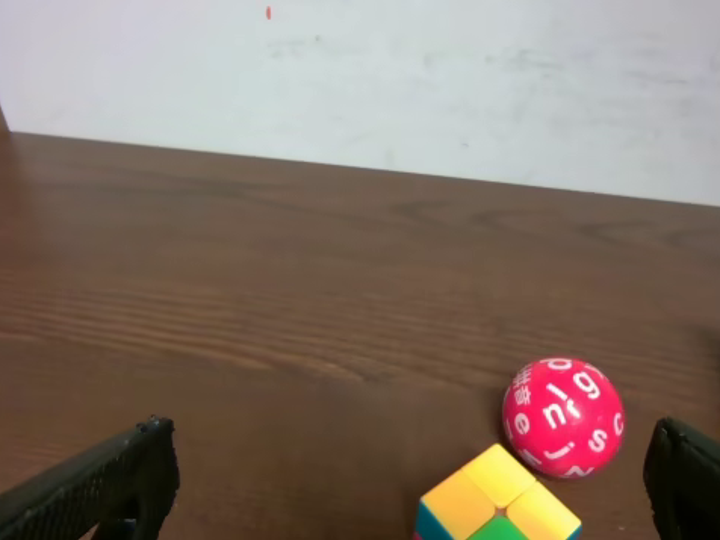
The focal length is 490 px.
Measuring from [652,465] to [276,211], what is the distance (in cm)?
46.4

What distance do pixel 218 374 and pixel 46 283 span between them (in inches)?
7.24

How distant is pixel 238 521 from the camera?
0.250m

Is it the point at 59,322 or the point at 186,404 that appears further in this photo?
the point at 59,322

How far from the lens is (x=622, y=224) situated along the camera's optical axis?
51.9 cm

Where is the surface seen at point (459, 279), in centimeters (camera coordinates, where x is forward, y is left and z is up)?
(42.7, -8.8, -0.8)

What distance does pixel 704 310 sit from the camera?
39.6 centimetres

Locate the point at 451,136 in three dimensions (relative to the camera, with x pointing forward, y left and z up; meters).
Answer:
(0.581, -0.110, 0.159)

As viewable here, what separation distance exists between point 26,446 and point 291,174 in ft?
1.287

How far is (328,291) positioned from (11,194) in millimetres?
367

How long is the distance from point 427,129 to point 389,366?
1.122 ft

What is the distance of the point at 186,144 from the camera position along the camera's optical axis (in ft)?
2.119

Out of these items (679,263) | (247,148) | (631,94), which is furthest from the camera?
(247,148)

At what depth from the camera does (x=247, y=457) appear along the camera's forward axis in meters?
0.280

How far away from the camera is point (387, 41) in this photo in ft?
1.753

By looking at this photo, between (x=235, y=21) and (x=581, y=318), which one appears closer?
(x=581, y=318)

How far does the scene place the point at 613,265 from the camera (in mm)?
451

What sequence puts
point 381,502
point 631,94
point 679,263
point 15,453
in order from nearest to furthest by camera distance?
1. point 381,502
2. point 15,453
3. point 679,263
4. point 631,94

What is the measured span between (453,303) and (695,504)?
0.324 metres

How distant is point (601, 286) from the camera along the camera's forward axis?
1.386ft

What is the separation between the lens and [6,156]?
2.013ft

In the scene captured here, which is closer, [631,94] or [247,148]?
[631,94]

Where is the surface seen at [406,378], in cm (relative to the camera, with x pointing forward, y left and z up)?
(32.9, -3.2, -7.3)
